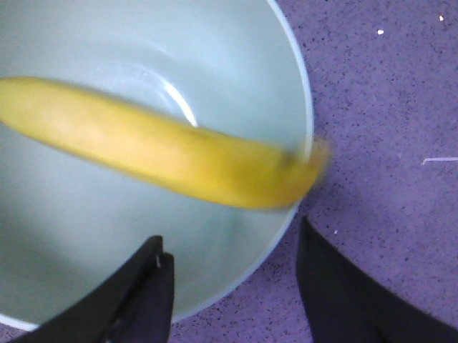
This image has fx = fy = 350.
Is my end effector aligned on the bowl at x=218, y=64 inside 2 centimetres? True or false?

false

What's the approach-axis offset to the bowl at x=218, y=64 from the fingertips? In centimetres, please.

Looks like 14.0 centimetres.

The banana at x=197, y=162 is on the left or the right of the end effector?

Left for the banana at x=197, y=162.

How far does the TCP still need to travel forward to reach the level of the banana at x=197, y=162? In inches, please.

It's 3.1 inches.

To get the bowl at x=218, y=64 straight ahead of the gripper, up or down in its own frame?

Shift up.

